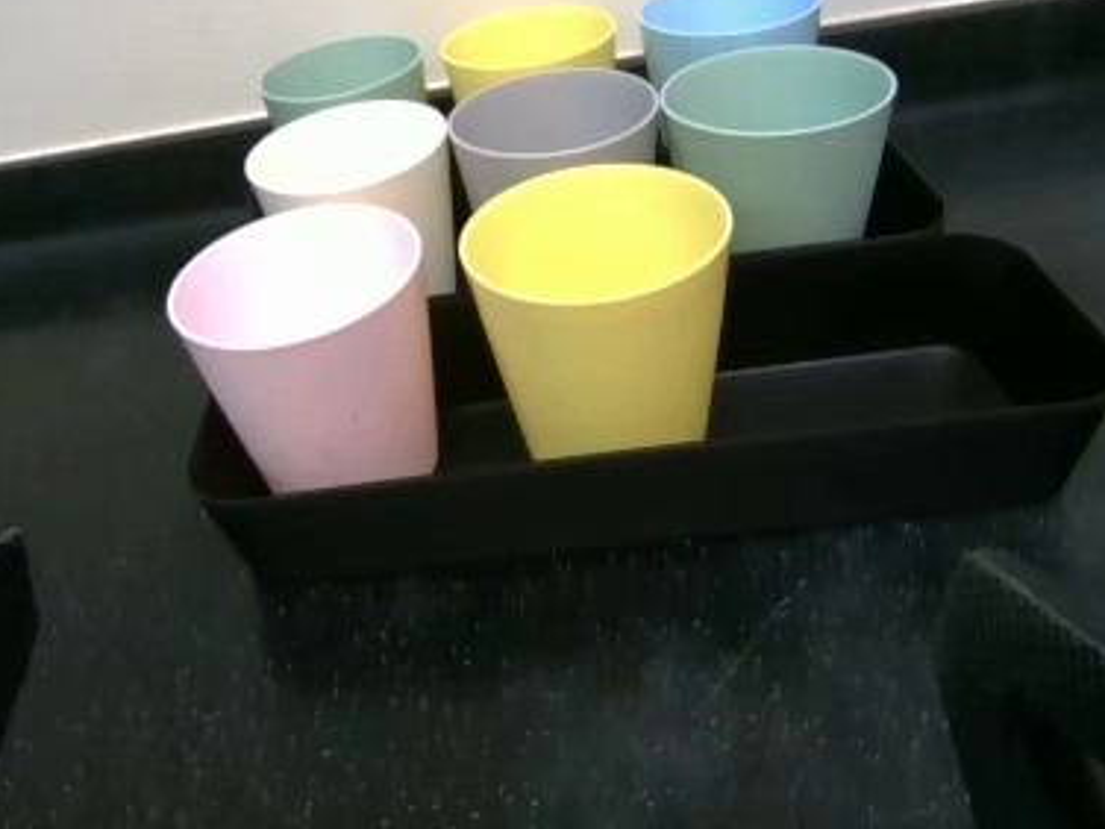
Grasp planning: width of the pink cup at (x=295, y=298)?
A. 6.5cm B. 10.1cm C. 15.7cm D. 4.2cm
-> A
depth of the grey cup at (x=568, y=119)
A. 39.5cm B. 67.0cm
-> A
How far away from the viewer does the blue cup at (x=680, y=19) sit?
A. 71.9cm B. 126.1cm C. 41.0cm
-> C
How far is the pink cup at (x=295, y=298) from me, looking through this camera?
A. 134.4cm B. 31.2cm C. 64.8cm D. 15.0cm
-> B
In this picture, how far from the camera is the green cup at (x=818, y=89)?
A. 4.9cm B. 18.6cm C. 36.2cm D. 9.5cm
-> C
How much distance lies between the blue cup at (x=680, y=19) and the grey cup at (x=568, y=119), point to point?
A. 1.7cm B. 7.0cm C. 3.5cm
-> B
